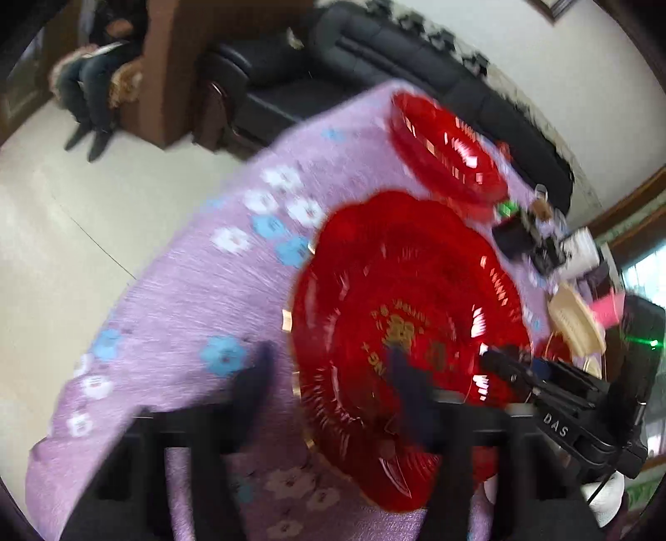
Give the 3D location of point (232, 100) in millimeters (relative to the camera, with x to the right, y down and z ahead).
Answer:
(-406, -744, 807)

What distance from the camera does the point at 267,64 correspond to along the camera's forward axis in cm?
74.6

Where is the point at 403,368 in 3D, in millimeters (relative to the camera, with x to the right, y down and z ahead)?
(29, 36, 97)

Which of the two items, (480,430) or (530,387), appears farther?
(530,387)

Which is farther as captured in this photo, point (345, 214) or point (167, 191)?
point (167, 191)

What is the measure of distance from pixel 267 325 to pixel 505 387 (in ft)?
0.571

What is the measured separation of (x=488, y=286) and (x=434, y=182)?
0.136 meters

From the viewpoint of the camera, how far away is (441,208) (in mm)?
173

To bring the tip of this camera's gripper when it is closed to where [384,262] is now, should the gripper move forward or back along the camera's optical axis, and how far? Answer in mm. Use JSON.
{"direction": "forward", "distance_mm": 40}

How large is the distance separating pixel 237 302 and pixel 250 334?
18 mm

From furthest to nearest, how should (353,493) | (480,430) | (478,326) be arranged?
(478,326)
(353,493)
(480,430)

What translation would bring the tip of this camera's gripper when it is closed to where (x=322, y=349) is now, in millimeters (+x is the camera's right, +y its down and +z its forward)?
(-4, 2, 1)

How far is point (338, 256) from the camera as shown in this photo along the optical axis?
14.1 cm

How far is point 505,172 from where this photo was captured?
0.421m

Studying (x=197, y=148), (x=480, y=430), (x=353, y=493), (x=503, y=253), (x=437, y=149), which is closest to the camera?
(x=480, y=430)

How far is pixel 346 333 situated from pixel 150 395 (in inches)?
4.53

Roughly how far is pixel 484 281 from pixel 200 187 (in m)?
1.145

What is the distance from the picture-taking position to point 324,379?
125 mm

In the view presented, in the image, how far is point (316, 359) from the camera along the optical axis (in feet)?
0.402

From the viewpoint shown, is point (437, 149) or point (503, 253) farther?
point (437, 149)

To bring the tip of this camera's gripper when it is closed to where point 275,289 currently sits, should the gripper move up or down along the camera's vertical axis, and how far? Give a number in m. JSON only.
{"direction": "up", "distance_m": 0.030}

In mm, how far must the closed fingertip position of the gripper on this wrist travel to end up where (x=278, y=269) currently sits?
52

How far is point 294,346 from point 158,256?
96mm

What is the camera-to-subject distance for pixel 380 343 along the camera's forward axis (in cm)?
15.8

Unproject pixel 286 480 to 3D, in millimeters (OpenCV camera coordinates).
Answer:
(-24, 108, 105)

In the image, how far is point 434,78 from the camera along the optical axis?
87.6 centimetres

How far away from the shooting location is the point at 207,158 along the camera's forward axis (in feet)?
3.431
